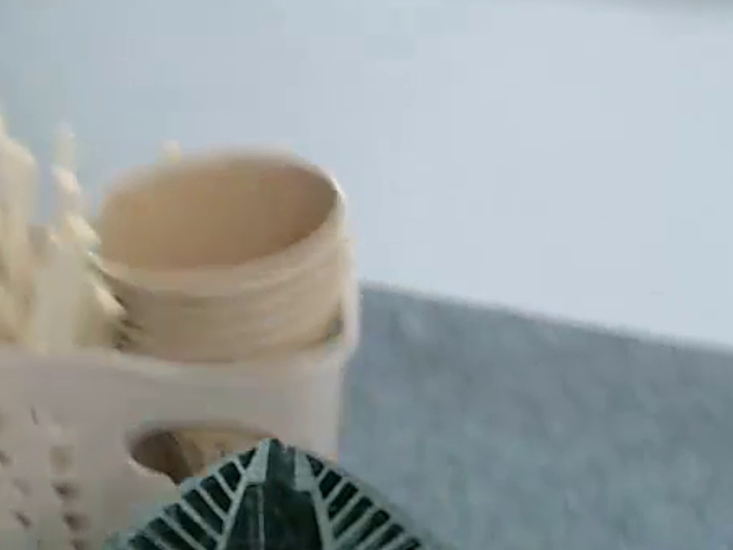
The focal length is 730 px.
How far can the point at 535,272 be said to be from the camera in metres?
0.480

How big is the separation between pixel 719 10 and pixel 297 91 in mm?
228

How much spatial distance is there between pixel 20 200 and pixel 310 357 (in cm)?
12.3

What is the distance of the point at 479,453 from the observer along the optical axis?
38.1 cm

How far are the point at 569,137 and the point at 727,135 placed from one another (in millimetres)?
81

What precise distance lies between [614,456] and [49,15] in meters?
0.418

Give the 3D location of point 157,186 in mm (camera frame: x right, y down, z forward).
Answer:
(-65, -27, 226)

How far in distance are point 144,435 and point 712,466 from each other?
30.6 centimetres

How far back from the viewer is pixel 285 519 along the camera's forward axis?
0.383ft

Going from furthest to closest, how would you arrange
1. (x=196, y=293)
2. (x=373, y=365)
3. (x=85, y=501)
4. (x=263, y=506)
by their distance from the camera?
(x=373, y=365)
(x=85, y=501)
(x=196, y=293)
(x=263, y=506)

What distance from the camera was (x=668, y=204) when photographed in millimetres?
440

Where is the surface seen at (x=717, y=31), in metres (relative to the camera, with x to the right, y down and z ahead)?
(0.176, -0.122, 0.389)

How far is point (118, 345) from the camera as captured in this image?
0.630 ft

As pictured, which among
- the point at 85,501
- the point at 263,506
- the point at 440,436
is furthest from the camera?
the point at 440,436

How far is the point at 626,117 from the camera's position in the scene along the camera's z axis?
1.378ft

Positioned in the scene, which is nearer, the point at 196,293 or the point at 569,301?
the point at 196,293

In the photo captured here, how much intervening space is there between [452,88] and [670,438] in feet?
0.750

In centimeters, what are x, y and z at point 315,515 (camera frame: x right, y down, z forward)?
(-0.8, 3.6, 10.8)

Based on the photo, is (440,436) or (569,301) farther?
(569,301)

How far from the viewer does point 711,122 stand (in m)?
0.412

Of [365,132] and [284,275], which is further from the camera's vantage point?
[365,132]

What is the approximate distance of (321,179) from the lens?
0.219 metres

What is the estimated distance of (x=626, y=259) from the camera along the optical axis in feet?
1.518
